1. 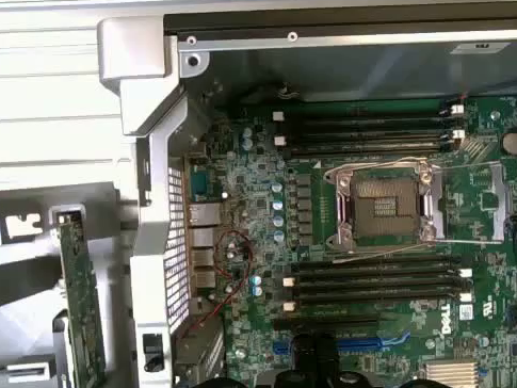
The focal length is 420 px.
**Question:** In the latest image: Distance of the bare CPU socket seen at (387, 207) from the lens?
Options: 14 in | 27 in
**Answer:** 14 in

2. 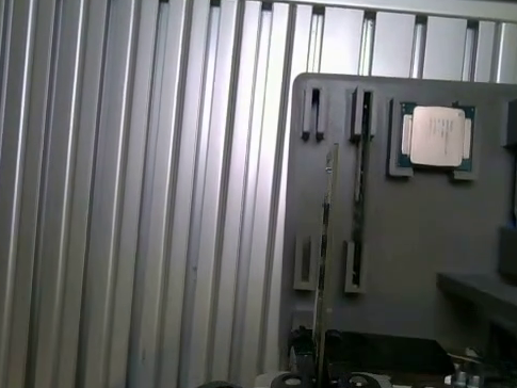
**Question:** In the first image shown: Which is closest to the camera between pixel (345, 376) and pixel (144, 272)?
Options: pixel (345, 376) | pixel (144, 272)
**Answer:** pixel (345, 376)

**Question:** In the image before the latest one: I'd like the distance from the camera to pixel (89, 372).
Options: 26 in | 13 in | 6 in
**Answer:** 13 in

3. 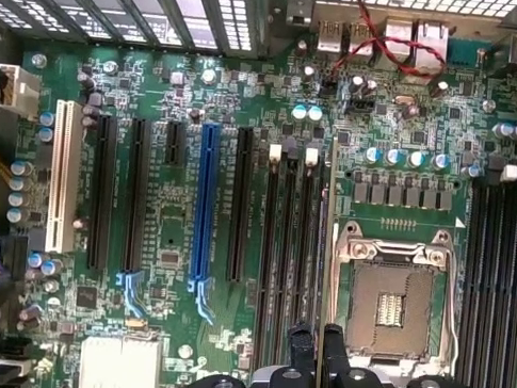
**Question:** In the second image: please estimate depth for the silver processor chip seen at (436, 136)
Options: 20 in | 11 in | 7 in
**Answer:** 11 in

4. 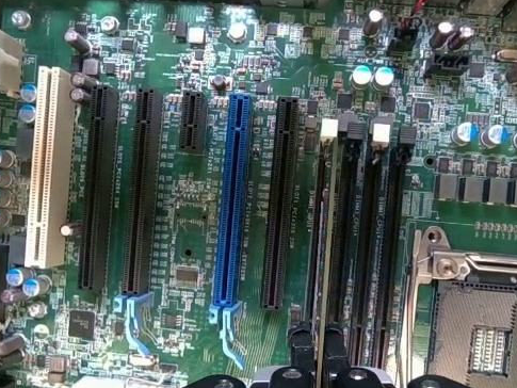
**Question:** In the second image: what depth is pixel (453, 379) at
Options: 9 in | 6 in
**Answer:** 9 in

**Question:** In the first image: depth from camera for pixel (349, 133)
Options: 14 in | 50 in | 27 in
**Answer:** 14 in

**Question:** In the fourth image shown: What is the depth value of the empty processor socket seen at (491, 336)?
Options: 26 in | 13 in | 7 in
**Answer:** 7 in

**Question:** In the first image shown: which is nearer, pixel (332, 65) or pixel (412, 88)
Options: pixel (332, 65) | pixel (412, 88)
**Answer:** pixel (332, 65)

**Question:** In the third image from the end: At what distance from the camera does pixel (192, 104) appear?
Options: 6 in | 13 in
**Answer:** 13 in

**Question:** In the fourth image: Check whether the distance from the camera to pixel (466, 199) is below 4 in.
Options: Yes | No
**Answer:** No

